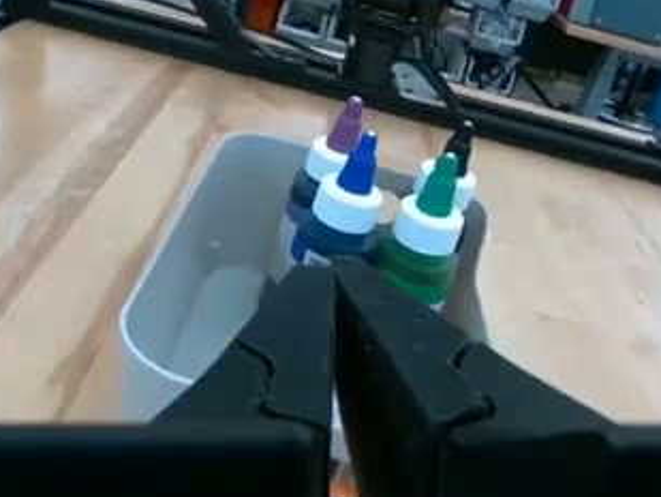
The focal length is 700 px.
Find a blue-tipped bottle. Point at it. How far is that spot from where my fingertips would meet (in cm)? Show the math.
Where the fingertips would meet: pixel (330, 280), depth ≈ 10.9 cm
Blue-tipped bottle: pixel (336, 226), depth ≈ 30.0 cm
Ahead = object depth - fingertip depth = 30.0 - 10.9 = 19.1 cm
Right of the fingertips ≈ 2.1 cm
Down from the fingertips ≈ 0.9 cm
Total distance = √(ahead² + right² + down²) = √(19.1² + 2.1² + 0.9²) = 19.2 cm
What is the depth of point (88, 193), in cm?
43.3
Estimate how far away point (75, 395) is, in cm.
28.5
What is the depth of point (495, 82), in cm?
225.5
